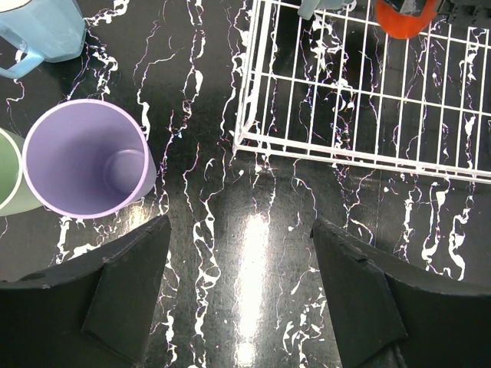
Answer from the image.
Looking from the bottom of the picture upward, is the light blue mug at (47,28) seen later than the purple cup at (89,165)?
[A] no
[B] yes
B
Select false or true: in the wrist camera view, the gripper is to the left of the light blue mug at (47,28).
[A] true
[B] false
B
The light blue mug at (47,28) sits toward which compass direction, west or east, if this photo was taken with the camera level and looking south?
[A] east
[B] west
A
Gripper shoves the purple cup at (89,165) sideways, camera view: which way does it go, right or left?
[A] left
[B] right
A
